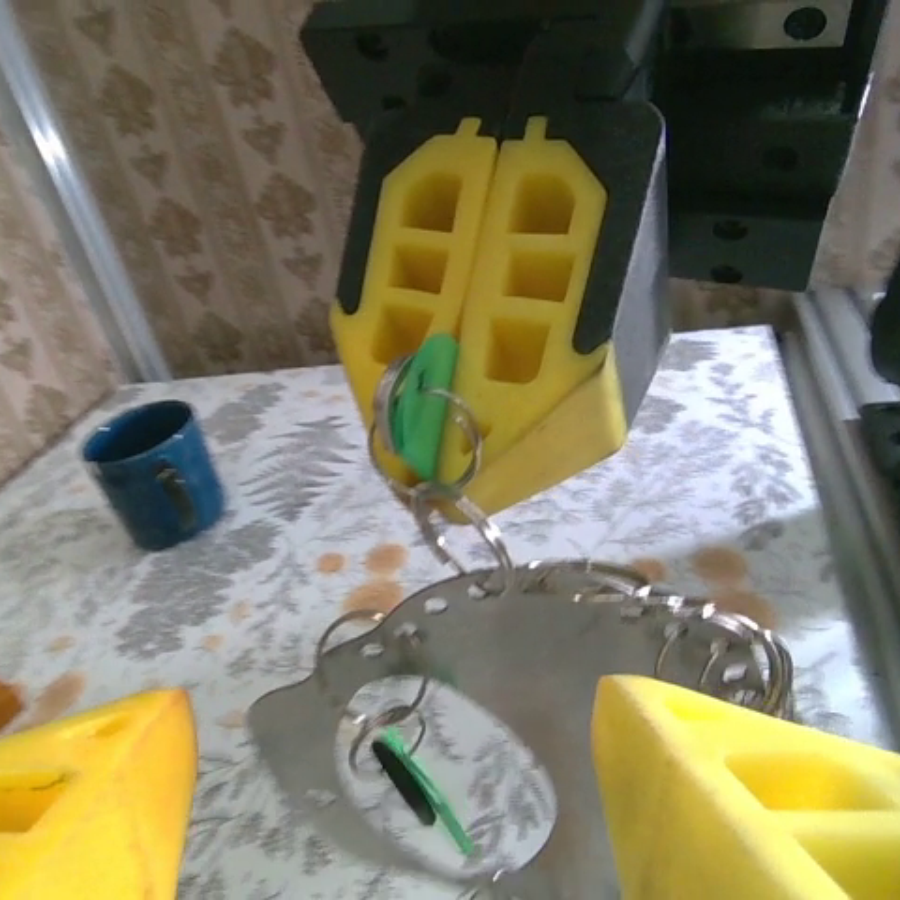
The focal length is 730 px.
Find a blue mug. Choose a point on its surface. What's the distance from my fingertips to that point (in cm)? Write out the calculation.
Where the fingertips would meet: at (393, 718), depth: about 9.4 cm
Blue mug: at (145, 458), depth: about 50.9 cm
Ahead = object depth - fingertip depth = 50.9 - 9.4 = 41.5 cm
Right of the fingertips: about -16.5 cm
Down from the fingertips: about -2.9 cm
Straight-line distance = sqrt(ahead^2 + right^2 + down^2) = sqrt(41.5^2 + (-16.5)^2 + (-2.9)^2) = 44.8 cm
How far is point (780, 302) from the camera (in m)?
0.654
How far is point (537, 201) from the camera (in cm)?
12.1
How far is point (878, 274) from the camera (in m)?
0.626
